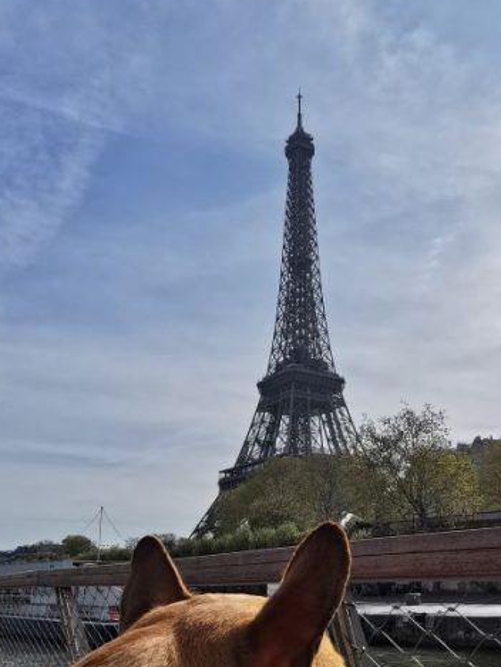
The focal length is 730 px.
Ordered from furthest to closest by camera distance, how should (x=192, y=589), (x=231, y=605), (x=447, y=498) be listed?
(x=447, y=498)
(x=192, y=589)
(x=231, y=605)

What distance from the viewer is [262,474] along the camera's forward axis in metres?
58.7

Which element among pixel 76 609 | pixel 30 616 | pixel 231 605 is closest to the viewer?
pixel 231 605

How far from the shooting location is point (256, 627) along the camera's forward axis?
1.32 meters

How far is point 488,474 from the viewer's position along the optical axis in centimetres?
5105

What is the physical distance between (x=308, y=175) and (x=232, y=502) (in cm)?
3464

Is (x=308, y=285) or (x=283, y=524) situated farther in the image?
(x=308, y=285)

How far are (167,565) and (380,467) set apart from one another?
155ft

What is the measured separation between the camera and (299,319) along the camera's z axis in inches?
2631

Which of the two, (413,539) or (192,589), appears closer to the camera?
(413,539)

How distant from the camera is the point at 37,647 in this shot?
5.09 m

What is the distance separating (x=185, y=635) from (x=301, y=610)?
313 mm

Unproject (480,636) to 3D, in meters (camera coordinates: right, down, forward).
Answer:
(0.65, 0.87, 1.93)

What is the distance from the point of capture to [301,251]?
6911cm

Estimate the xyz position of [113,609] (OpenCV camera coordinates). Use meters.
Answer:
(-0.68, 1.39, 3.59)

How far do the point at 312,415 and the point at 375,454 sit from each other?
1633 centimetres

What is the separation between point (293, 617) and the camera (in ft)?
4.24

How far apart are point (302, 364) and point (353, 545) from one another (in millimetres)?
62208

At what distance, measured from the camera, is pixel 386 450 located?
47945 millimetres

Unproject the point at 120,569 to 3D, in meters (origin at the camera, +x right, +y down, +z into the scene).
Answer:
(-0.57, 1.06, 3.23)

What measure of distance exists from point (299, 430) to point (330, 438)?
313 centimetres

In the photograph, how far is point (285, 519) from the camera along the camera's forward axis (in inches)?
2061

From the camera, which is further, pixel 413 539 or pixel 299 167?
pixel 299 167
